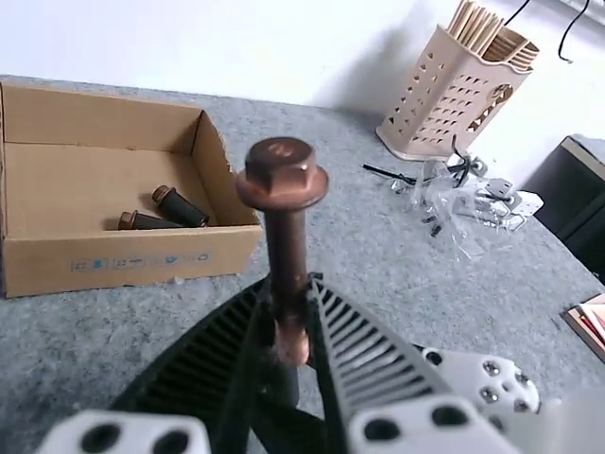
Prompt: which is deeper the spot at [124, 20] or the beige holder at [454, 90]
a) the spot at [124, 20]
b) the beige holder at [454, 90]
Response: b)

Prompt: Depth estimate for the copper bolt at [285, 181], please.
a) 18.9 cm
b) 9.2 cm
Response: b)

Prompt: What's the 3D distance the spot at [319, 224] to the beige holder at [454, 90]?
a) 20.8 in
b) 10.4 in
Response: b)

